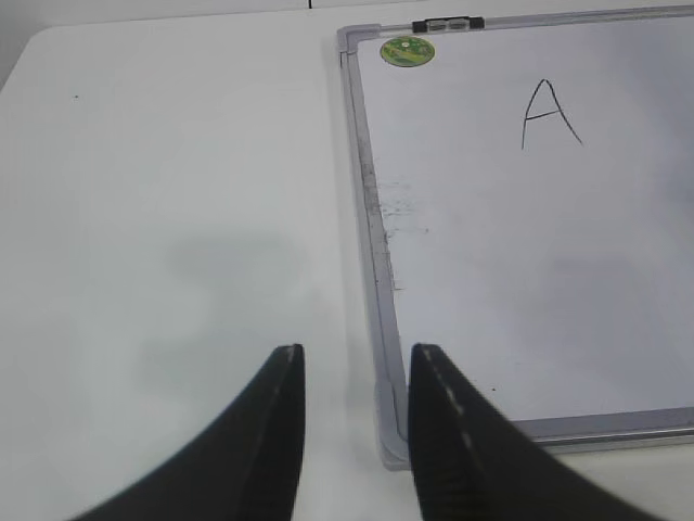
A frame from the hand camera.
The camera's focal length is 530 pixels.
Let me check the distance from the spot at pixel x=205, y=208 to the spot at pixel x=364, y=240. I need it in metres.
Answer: 0.128
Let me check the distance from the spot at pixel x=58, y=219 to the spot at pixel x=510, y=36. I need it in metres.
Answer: 0.451
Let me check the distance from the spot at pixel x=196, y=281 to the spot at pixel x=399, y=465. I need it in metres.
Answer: 0.182
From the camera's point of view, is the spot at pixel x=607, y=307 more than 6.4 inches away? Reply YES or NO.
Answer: YES
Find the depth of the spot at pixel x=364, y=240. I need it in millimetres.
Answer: 386
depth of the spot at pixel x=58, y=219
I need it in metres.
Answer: 0.411
